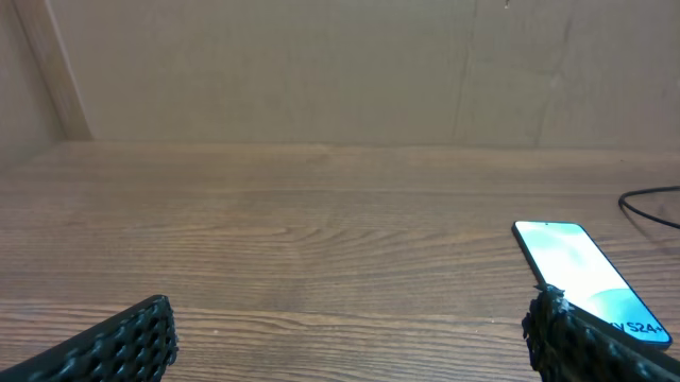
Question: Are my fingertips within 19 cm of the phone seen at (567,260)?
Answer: no

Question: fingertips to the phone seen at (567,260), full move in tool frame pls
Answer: right: 22.7 cm, down: 14.1 cm, forward: 20.7 cm

